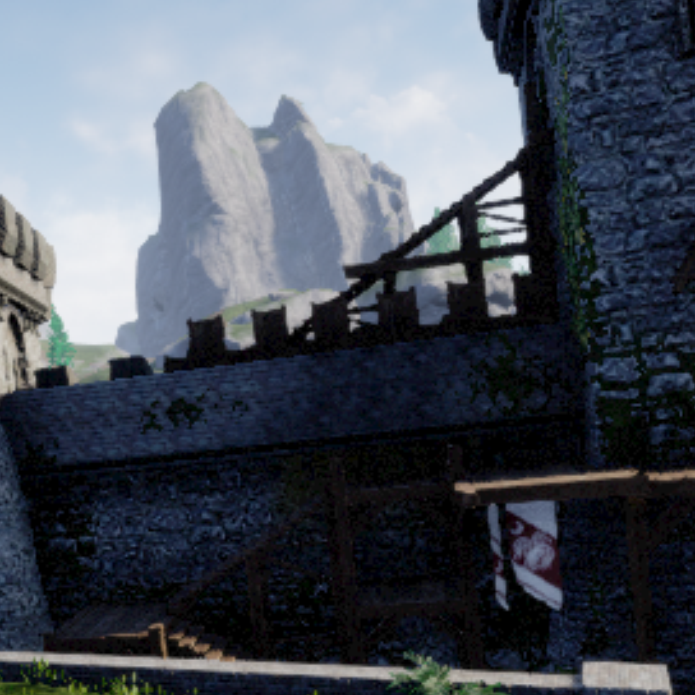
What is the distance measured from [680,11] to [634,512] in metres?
12.3

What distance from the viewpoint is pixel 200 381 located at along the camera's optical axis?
82.8 ft

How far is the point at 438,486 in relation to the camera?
21915mm

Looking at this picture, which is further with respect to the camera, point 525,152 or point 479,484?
point 525,152

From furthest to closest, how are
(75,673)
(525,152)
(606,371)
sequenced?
(525,152), (606,371), (75,673)

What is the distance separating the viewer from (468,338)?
25.2 metres

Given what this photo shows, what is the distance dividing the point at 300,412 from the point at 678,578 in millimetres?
10756

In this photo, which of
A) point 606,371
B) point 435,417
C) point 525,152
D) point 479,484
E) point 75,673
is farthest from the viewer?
point 525,152

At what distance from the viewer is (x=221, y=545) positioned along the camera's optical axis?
25394 millimetres

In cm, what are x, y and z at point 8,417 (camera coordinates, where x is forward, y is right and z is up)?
(2522, -1114, -232)

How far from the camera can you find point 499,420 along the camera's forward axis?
82.1ft

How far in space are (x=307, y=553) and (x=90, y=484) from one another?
24.1 feet

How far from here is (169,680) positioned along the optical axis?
1277cm

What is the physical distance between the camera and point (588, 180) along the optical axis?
23.4 metres

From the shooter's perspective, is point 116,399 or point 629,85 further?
point 116,399

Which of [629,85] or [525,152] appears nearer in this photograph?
[629,85]

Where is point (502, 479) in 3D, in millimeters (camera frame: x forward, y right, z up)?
(21940, 3754, -3514)

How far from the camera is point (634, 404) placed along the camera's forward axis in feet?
75.1

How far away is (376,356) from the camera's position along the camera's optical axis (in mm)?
25229

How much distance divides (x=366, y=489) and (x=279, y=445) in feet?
13.0

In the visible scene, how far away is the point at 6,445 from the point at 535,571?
15.8 m

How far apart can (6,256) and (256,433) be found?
1073 centimetres

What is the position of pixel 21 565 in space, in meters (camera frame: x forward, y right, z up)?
(23.29, -10.05, -6.78)
